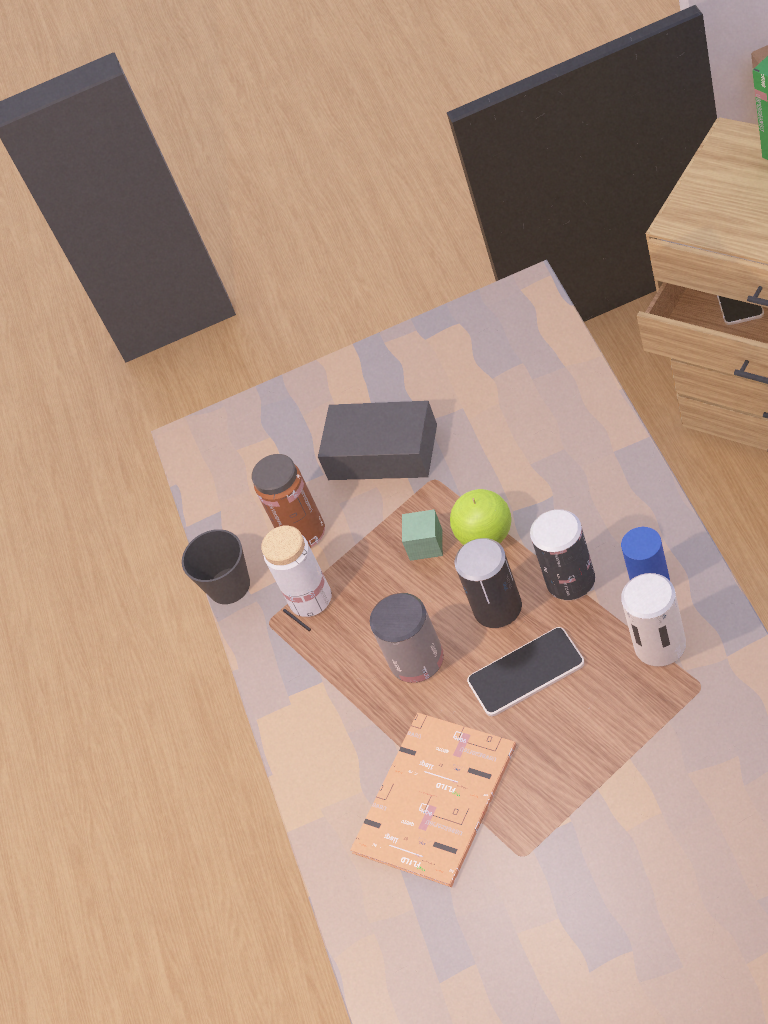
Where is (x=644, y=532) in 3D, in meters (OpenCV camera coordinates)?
(0.332, 0.026, 2.285)

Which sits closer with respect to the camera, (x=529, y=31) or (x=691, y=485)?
(x=691, y=485)

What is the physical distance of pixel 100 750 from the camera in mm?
3548

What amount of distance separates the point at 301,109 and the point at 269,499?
92.52 inches

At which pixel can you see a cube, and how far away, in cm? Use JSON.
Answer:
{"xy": [422, 535], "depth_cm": 242.5}

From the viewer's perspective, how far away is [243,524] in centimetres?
257.6

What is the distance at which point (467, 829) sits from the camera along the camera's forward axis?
2.192 m

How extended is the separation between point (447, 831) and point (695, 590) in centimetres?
45.3

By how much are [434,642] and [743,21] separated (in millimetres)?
1971

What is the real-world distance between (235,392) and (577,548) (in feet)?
6.126

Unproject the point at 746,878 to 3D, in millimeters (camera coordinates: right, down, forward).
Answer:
(420, 424, 2076)

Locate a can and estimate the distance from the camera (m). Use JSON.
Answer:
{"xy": [654, 619], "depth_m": 2.177}

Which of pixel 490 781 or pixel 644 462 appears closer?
pixel 490 781

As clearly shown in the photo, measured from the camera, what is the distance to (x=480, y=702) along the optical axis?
2.295 meters

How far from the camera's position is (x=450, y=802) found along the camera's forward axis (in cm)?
221.9

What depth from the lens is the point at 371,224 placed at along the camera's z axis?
13.892 feet

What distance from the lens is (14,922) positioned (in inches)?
132.59

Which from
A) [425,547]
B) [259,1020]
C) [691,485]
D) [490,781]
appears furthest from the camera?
[691,485]

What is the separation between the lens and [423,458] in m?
2.518
